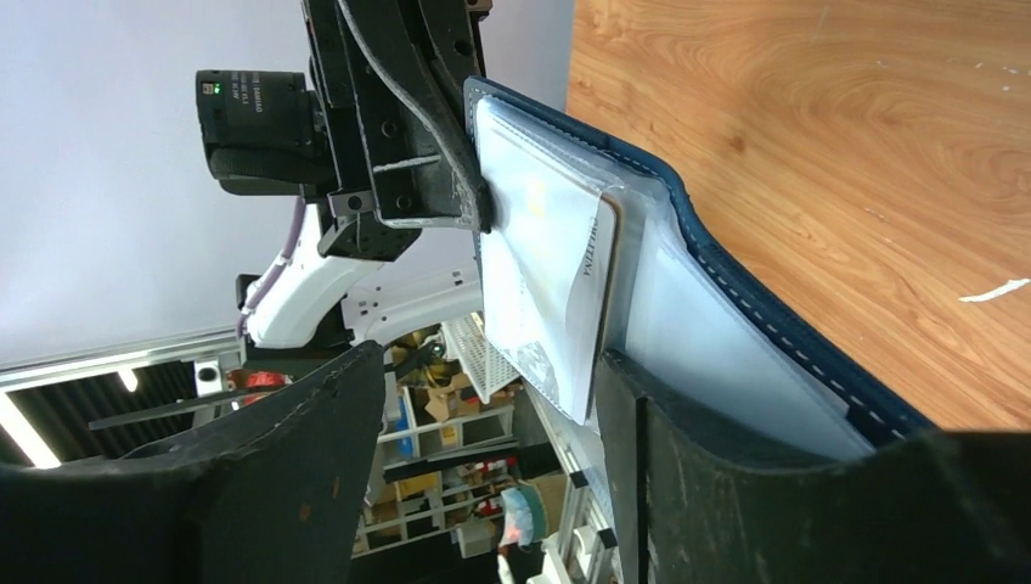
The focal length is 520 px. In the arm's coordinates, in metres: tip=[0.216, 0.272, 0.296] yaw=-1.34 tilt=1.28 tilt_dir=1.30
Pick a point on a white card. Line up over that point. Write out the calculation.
White card: at (548, 269)
Where the gripper would land: (544, 342)
Gap right in the picture ~ 0.006 m
Gap up in the picture ~ 0.025 m
Picture right, in the arm's axes = (cos(yaw), sin(yaw)) = (cos(-1.34), sin(-1.34)) = (0.229, -0.973)
Picture up, in the arm's axes = (-sin(yaw), cos(yaw)) = (0.973, 0.229)
Move = gap right * picture right + gap up * picture up = 0.006 * (0.229, -0.973) + 0.025 * (0.973, 0.229) = (0.026, 0.000) m
Target = tip + move = (0.216, 0.272) + (0.026, 0.000) = (0.242, 0.272) m
Length of the move = sqrt(0.026**2 + 0.000**2) = 0.026 m
Lined up already (within 0.02 m)? 0.026 >= 0.02, so no
